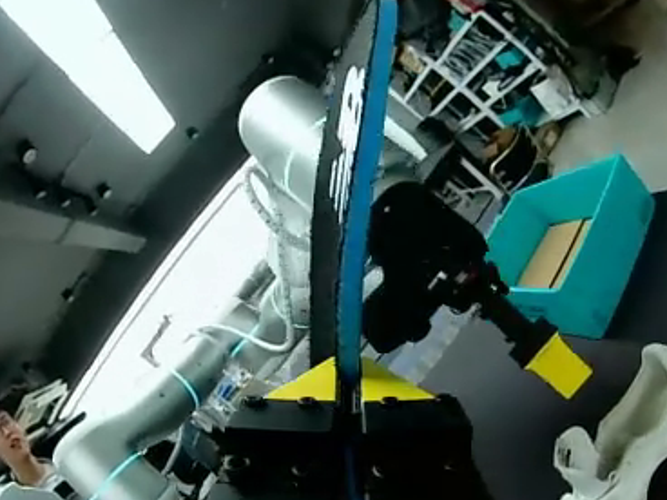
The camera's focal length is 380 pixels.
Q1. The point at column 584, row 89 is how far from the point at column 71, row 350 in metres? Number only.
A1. 6.85

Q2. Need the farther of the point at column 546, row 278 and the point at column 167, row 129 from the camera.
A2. point at column 167, row 129

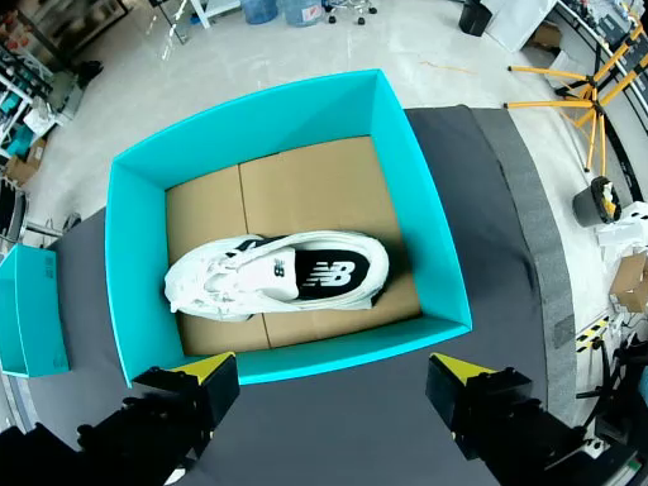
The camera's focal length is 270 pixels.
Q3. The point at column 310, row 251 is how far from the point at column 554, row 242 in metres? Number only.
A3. 0.43

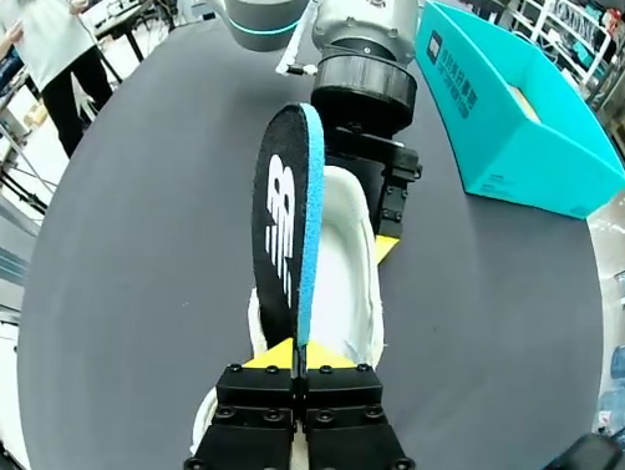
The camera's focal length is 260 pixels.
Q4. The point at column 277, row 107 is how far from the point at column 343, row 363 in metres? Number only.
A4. 0.34

